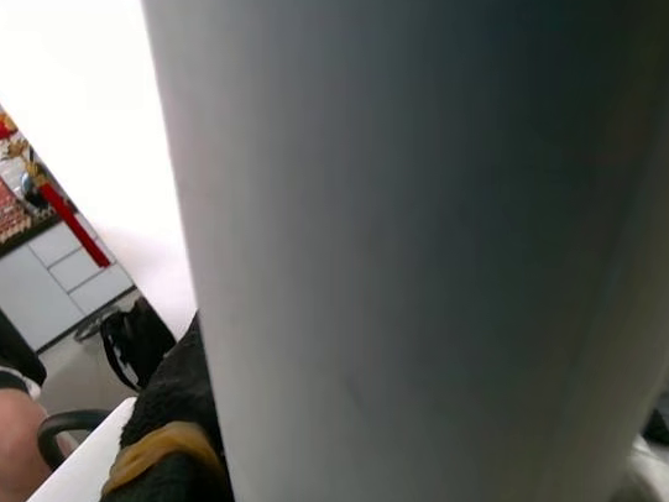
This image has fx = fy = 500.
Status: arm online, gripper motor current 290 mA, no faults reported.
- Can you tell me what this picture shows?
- A large, smooth grey surface fills most of the view, with a tilted glimpse of a room on the left showing white cabinets, a black bag on the floor and part of a person.
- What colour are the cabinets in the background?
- The cabinets are white.
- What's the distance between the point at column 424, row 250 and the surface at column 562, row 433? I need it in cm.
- 3.3 centimeters
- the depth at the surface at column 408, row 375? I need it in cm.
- 6.4 centimeters
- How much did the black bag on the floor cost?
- I can't tell from the photo.
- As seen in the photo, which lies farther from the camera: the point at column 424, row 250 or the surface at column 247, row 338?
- The surface at column 247, row 338
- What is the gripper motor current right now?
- The gripper motor current is 290 mA.
